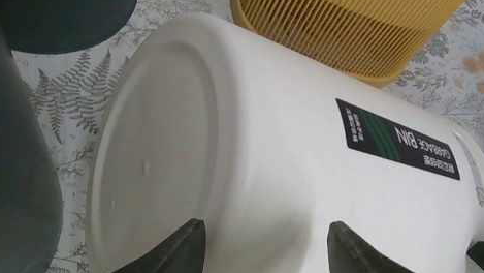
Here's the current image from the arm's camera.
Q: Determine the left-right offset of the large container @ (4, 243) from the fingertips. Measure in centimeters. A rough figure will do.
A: I'd say 15 cm left.
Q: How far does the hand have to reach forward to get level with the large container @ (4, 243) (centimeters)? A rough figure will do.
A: 3 cm along the approach axis.
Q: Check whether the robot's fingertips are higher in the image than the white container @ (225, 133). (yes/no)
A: No.
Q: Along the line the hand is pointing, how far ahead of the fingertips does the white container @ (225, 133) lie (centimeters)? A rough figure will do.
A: Roughly 3 cm.
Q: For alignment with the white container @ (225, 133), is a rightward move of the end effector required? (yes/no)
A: no
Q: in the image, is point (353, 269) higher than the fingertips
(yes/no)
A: No.
